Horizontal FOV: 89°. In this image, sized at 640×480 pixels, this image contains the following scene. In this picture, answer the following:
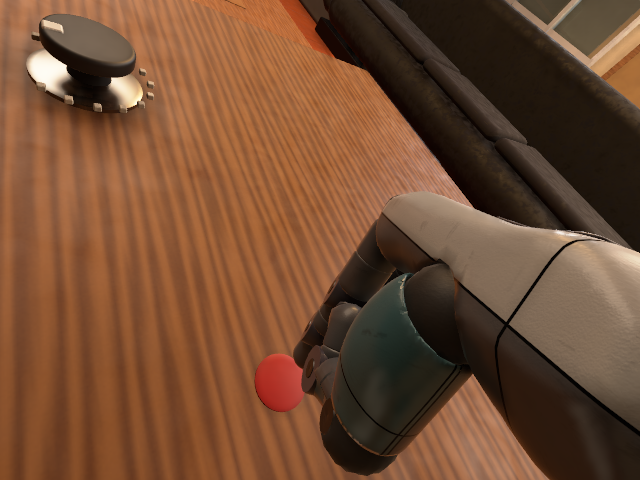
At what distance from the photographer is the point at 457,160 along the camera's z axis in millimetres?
2352

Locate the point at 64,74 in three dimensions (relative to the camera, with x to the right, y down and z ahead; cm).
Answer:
(-23.1, -15.0, 29.3)

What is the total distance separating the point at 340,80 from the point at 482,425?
0.64 meters

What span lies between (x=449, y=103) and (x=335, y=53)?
1.42m

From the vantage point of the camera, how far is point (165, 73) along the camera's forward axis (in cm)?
38.1

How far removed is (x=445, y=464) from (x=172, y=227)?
29.6cm

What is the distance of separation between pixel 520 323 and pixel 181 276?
0.23m

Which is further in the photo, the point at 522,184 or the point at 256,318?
the point at 522,184

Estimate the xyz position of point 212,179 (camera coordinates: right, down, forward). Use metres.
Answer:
(-0.106, -0.060, 0.320)

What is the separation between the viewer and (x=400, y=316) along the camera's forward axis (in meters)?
0.09

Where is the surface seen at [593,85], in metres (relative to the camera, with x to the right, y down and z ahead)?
(2.032, -1.148, 2.407)

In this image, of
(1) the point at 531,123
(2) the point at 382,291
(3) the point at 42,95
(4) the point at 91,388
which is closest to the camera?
(2) the point at 382,291

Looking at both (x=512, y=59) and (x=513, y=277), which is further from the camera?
(x=512, y=59)

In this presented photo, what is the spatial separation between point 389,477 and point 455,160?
2.45 m

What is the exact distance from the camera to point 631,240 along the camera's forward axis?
90.47 inches

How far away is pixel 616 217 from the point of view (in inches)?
92.51

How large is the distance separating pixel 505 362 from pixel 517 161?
251.5 cm

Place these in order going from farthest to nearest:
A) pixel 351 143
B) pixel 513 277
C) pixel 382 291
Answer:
pixel 351 143 → pixel 382 291 → pixel 513 277

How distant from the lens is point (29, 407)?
16.2cm

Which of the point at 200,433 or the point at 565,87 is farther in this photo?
the point at 565,87

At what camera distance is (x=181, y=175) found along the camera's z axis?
0.991 ft

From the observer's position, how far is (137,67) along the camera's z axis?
36.2 cm

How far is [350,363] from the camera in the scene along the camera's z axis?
0.344 ft
